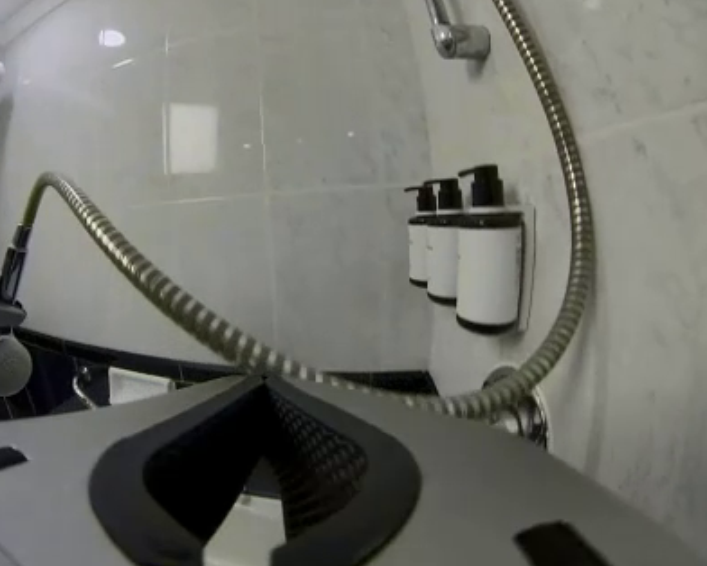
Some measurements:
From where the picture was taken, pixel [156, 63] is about 39.9 cm away.
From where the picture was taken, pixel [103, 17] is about 32.3 cm away.
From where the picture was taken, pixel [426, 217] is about 43.2 cm away.
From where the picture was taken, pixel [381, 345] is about 61.0 cm away.
